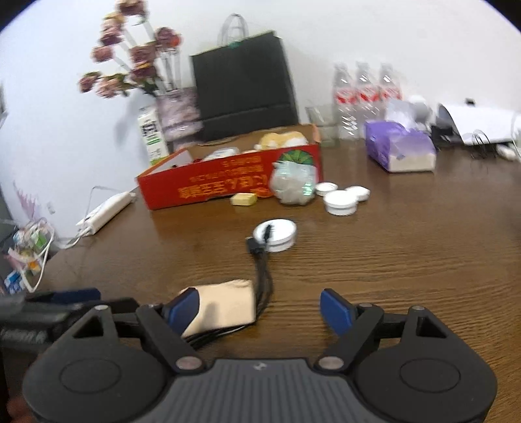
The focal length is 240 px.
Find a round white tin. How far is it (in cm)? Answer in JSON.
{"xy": [277, 233], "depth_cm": 23.7}
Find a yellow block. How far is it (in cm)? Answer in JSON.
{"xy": [243, 199], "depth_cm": 34.3}
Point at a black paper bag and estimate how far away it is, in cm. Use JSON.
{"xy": [244, 85], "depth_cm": 51.6}
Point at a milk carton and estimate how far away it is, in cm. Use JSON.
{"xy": [151, 135], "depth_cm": 64.9}
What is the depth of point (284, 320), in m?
0.17
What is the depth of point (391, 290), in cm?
16.7
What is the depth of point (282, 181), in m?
0.30
